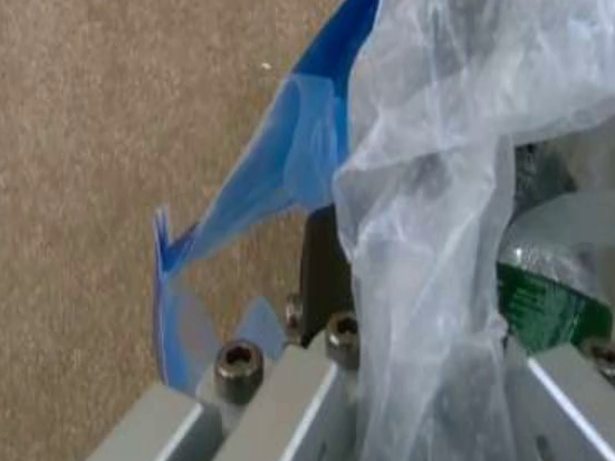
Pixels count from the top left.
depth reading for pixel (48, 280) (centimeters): 41
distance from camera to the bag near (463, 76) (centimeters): 10
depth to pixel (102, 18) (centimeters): 47
